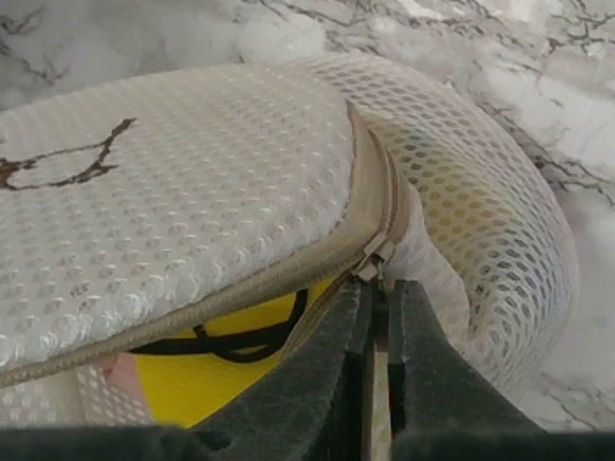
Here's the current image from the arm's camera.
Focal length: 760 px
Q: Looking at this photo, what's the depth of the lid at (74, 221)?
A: Around 155 mm
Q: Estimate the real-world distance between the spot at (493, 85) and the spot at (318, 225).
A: Around 155 mm
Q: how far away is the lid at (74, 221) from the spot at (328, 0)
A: Around 181 mm
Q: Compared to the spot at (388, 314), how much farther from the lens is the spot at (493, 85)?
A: Around 149 mm
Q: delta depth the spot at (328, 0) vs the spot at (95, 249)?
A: Around 156 mm
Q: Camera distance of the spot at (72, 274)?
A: Around 142 mm
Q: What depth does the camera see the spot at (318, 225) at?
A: Around 148 mm
